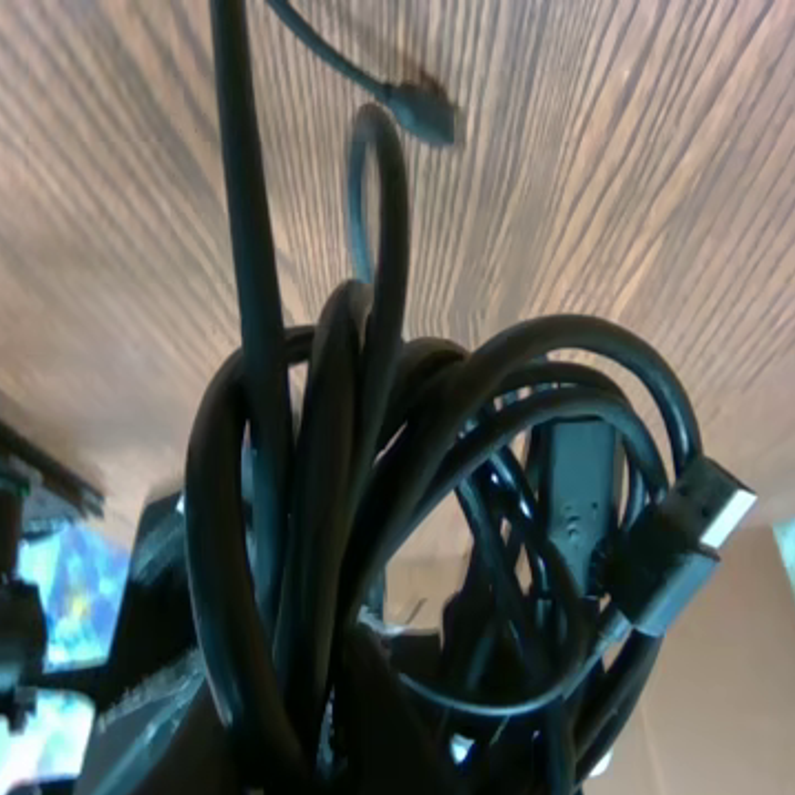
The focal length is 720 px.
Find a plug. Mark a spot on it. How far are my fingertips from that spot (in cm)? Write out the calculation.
Where the fingertips would meet: pixel (307, 654), depth ≈ 9.5 cm
Plug: pixel (424, 109), depth ≈ 23.2 cm
Ahead = object depth - fingertip depth = 23.2 - 9.5 = 13.7 cm
Right of the fingertips ≈ 3.6 cm
Down from the fingertips ≈ -12.8 cm
Distance = √(ahead² + right² + down²) = √(13.7² + 3.6² + (-12.8)²) = 19.1 cm
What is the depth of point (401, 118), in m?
0.236
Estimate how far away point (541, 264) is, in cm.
32.7
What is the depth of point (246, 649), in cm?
7.3
